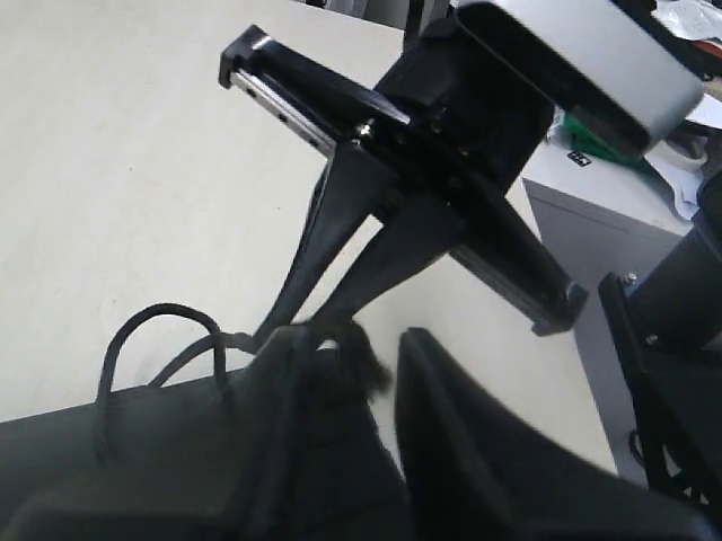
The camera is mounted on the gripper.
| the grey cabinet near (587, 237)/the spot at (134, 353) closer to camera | The spot at (134, 353) |
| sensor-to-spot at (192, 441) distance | 3 in |
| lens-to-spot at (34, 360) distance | 15 in |
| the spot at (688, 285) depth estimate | 18 in |
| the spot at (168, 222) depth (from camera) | 19 in |
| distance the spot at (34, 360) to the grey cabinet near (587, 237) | 34 in |
